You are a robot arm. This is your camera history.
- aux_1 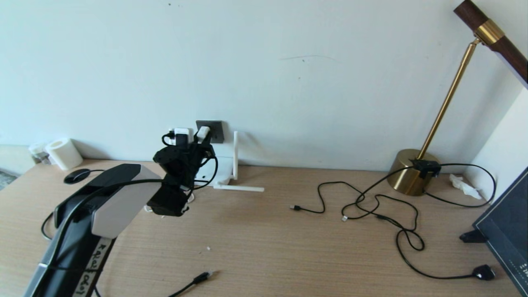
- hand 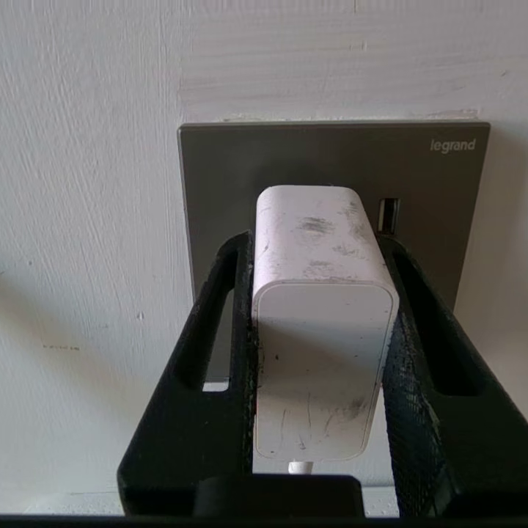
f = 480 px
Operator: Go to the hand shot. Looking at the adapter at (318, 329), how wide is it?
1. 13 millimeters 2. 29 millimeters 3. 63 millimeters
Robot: 2. 29 millimeters
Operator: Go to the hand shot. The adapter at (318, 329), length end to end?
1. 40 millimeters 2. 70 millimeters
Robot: 2. 70 millimeters
